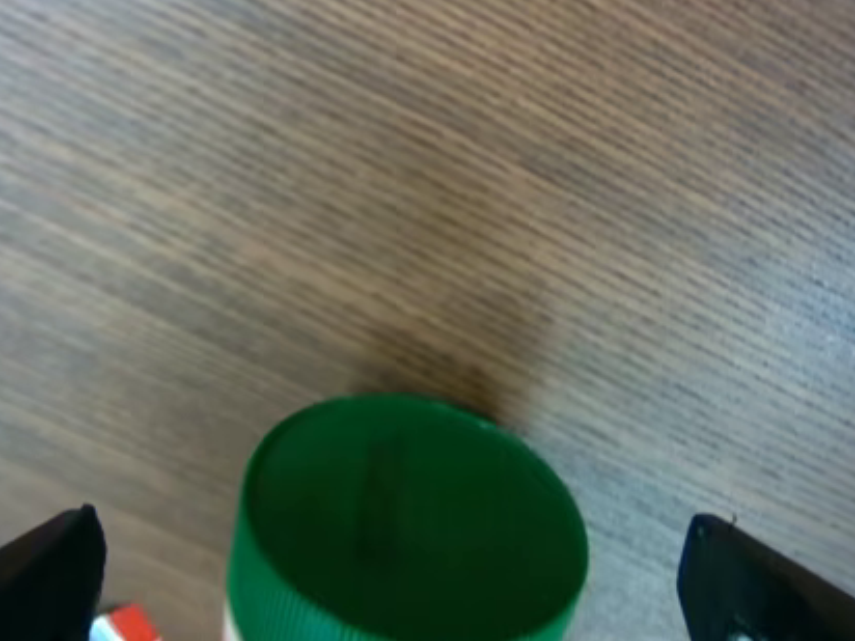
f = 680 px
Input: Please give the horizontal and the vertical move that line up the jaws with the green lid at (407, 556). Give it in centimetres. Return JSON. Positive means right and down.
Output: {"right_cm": 0.3, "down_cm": 1.6}
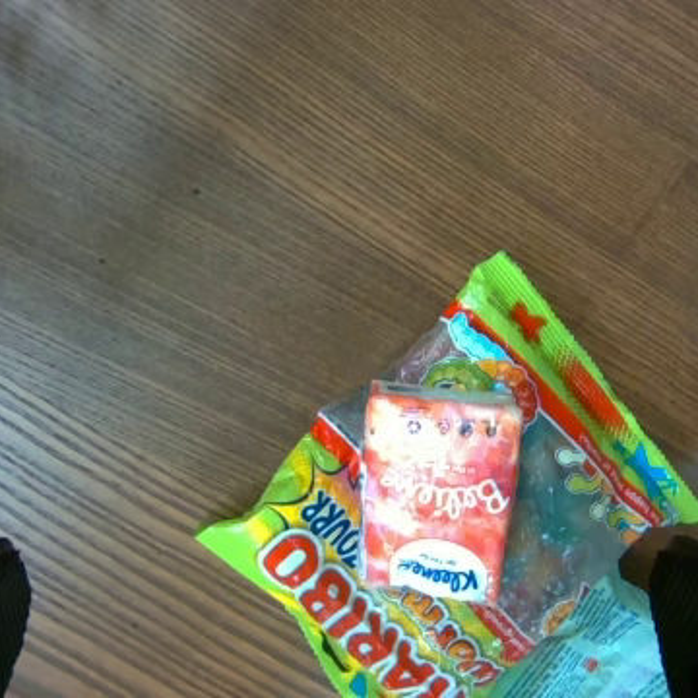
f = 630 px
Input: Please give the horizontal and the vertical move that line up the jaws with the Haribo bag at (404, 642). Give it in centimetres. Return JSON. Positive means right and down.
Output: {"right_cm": 2.5, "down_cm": 14.1}
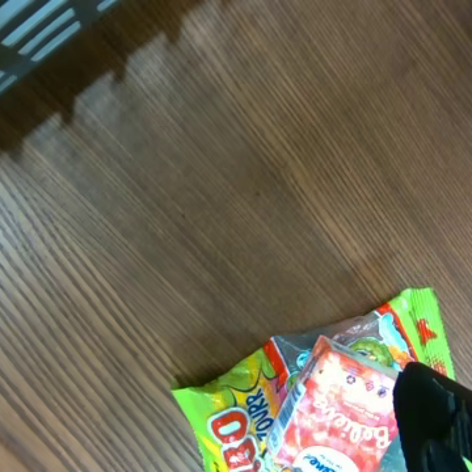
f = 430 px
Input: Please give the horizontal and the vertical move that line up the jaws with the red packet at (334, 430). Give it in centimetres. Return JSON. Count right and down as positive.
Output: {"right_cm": 8.1, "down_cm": 12.2}
